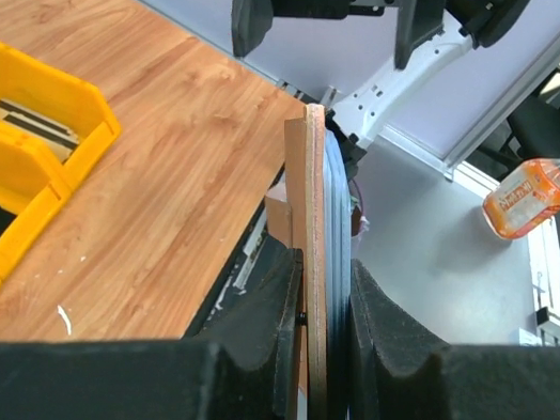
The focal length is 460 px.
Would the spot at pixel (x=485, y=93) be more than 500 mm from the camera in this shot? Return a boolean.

True

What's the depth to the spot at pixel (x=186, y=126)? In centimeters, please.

71.0 cm

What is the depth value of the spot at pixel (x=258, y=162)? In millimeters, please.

723 mm

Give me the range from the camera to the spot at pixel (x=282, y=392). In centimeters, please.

6.8 cm

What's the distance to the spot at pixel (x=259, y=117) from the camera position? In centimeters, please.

79.0 cm

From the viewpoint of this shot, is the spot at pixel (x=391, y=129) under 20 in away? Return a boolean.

False

